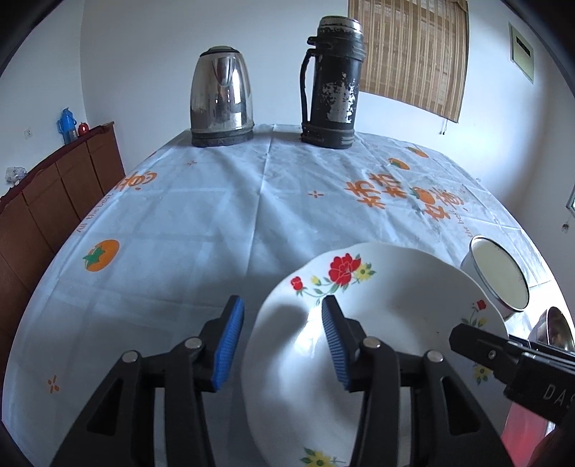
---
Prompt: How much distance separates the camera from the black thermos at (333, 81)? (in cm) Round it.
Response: 36 cm

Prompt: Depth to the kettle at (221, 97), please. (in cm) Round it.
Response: 39 cm

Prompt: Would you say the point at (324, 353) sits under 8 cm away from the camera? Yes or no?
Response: no

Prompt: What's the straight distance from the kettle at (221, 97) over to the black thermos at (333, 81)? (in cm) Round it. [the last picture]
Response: 24 cm

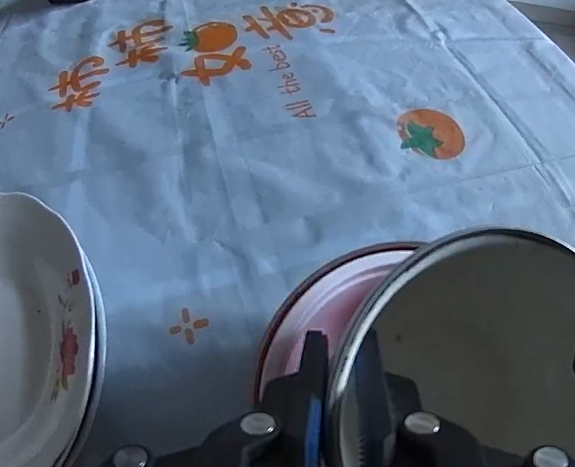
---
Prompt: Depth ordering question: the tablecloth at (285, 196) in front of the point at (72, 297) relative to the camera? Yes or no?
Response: no

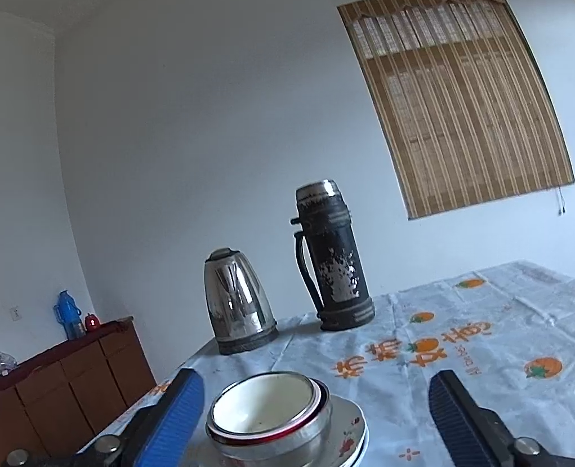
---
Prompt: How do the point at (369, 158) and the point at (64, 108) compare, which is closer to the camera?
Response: the point at (369, 158)

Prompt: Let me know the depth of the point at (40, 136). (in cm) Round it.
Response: 247 cm

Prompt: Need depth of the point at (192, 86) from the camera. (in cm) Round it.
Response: 224 cm

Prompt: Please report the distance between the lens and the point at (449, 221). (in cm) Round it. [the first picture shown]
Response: 28 cm

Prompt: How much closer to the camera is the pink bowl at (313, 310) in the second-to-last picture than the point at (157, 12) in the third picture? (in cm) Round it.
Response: 218 cm

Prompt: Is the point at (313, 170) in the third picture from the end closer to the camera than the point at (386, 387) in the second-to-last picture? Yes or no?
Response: no

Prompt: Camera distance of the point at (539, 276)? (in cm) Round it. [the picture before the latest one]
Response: 12 cm

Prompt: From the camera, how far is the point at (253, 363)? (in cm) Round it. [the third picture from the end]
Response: 9 cm

